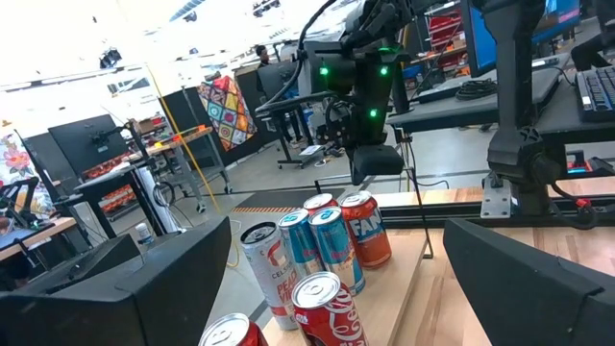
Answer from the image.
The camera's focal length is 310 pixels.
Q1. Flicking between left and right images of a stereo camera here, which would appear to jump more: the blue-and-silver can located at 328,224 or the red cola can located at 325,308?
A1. The red cola can

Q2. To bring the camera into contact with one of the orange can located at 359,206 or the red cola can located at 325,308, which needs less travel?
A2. The red cola can

